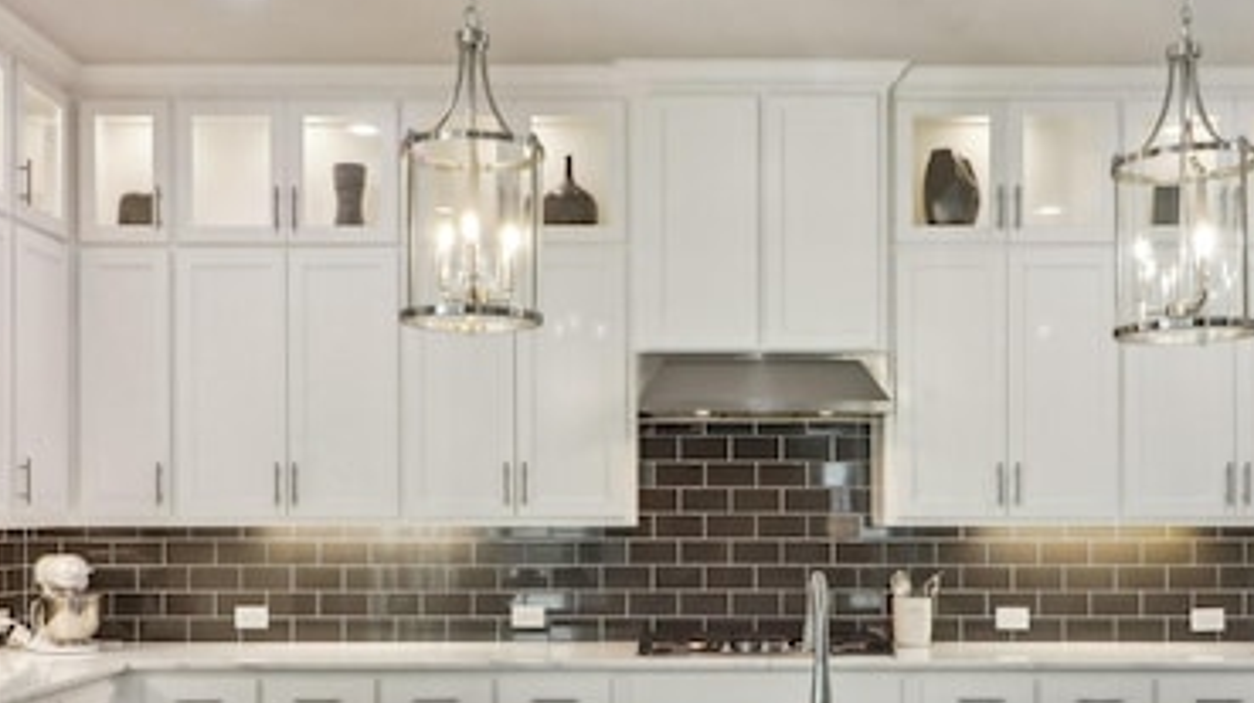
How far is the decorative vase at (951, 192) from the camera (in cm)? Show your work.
Opposite edges: (948, 147), (948, 227)
Physical size ≈ 29.1 cm
Size in pixels = 227 − 147 = 80 px
Focal length ≈ 1370 px
Distance = focal length × physical size / size in pixels = 1370 × 29.1 / 80 = 498.3 cm
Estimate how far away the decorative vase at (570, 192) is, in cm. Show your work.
Opposite edges: (570, 156), (570, 226)
Physical size ≈ 25.7 cm
Size in pixels = 226 − 156 = 70 px
Distance = focal length × physical size / size in pixels = 1370 × 25.7 / 70 = 503.0 cm
